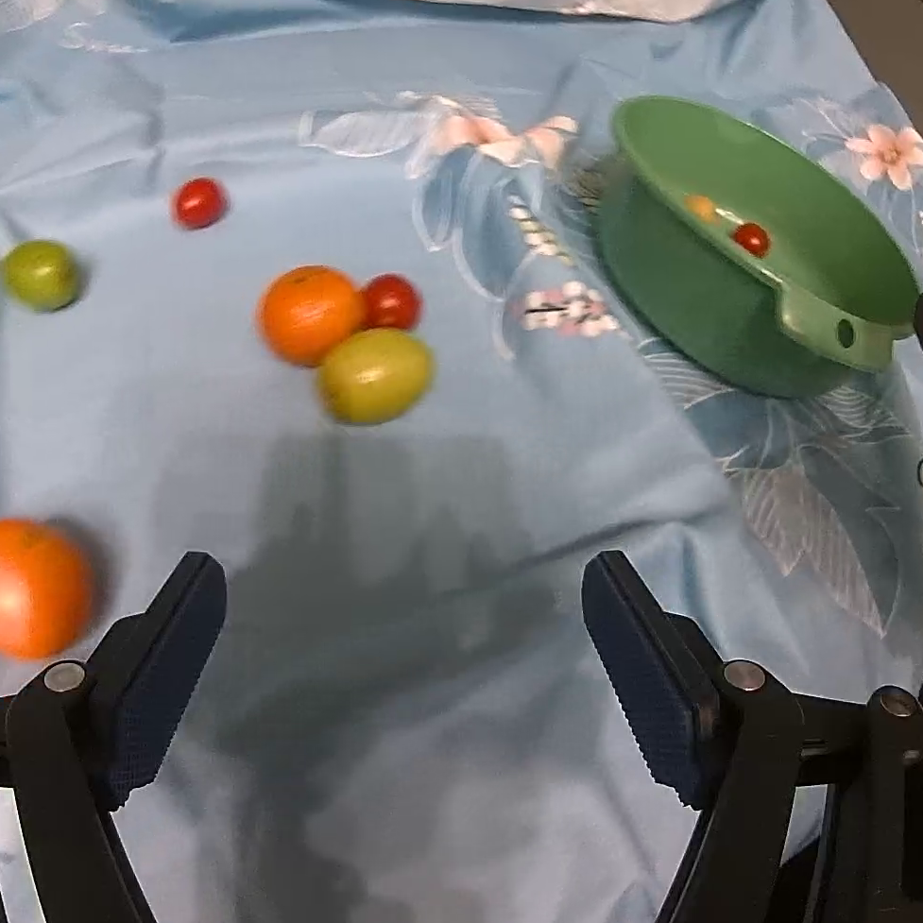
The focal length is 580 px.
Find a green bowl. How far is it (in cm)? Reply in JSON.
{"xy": [813, 314], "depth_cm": 18.8}
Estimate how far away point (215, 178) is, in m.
0.290
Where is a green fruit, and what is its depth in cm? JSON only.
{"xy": [372, 377], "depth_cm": 20.6}
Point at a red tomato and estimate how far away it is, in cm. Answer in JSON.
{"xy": [393, 305], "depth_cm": 23.9}
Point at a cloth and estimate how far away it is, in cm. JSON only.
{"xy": [403, 782], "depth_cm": 14.6}
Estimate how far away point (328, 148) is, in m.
0.307
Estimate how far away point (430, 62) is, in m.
0.436
